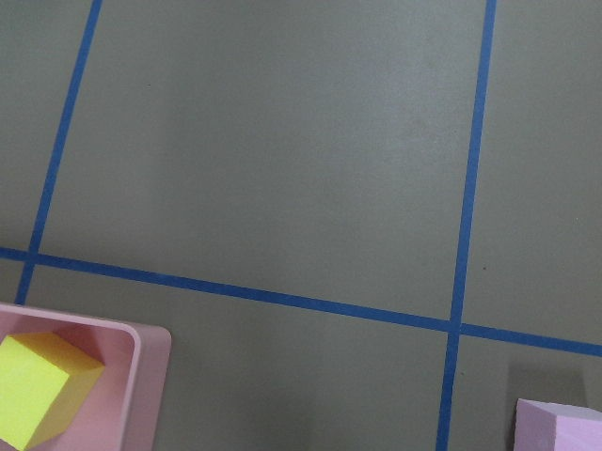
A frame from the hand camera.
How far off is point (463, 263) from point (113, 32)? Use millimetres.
Approximately 414 mm.
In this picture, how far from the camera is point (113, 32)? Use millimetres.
Approximately 442 mm.
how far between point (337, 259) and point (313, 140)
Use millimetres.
Approximately 117 mm.
